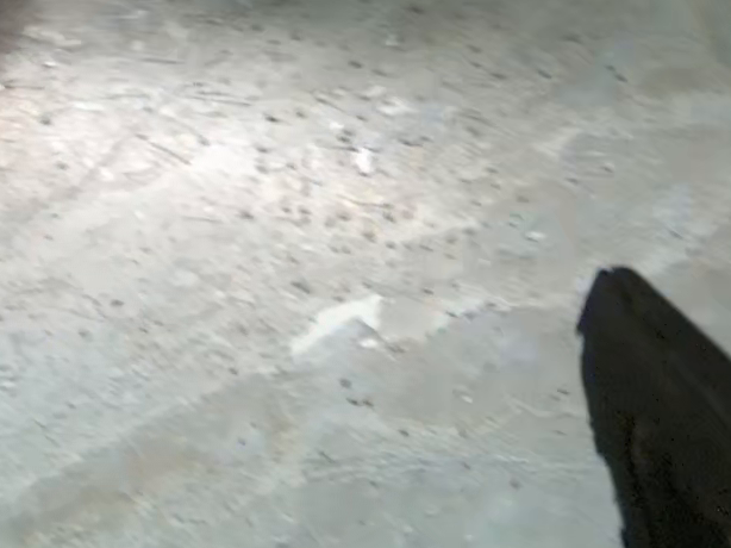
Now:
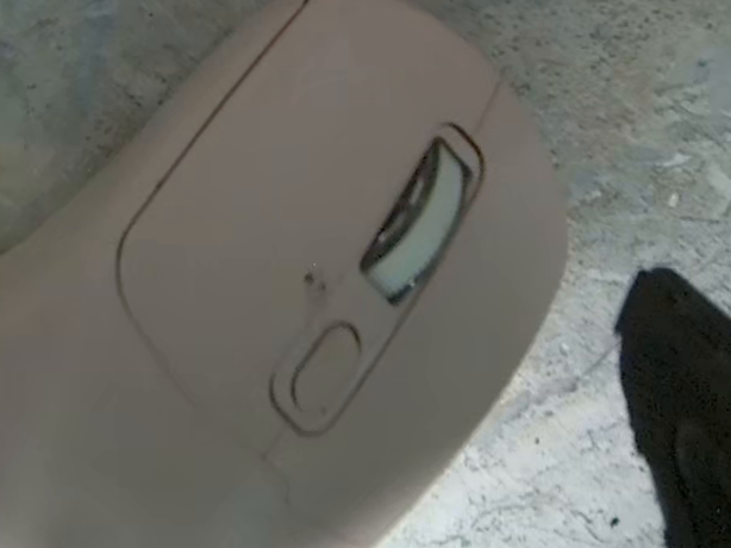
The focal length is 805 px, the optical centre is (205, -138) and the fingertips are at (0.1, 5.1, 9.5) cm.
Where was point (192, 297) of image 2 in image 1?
out of view
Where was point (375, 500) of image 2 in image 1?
out of view
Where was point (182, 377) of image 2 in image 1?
out of view
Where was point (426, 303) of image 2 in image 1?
out of view
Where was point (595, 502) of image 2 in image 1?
[100, 287]
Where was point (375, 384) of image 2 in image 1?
out of view
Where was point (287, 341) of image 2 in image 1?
out of view
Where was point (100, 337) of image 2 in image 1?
out of view
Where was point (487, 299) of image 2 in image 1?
out of view
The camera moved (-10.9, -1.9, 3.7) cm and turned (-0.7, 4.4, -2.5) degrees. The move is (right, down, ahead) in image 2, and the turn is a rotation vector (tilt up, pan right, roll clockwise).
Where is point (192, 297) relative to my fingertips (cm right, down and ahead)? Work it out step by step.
In image 1: out of view, so can't triangulate
Depth by eye ≈ 9.9 cm
Right of the camera ≈ -0.2 cm
Down from the camera ≈ 5.0 cm
Offset = (right, down, depth) - fingertips = (-0.2, 5.0, 9.9) - (0.1, 5.1, 9.5) = (-0.3, -0.1, 0.4) cm
Is that point where the fingertips would close? yes
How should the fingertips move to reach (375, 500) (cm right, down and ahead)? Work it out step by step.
In image 1: out of view, so can't triangulate
Depth by eye ≈ 10.1 cm
Right of the camera ≈ 2.1 cm
Down from the camera ≈ 7.5 cm
Offset = (right, down, depth) - fingertips = (2.1, 7.5, 10.1) - (0.1, 5.1, 9.5) = (2.0, 2.4, 0.6) cm
Is that point where the fingertips would close? no
